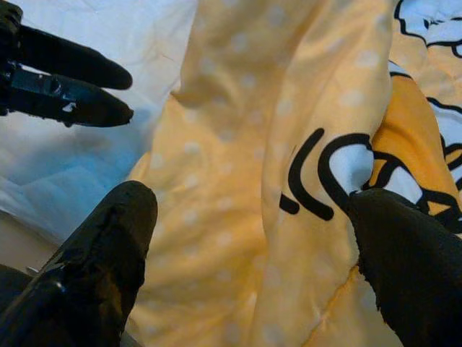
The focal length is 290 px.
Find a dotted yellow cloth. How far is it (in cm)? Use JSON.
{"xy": [273, 119], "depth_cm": 17.6}
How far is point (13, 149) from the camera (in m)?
0.26
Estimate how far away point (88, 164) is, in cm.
24.5
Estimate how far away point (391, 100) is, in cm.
16.6
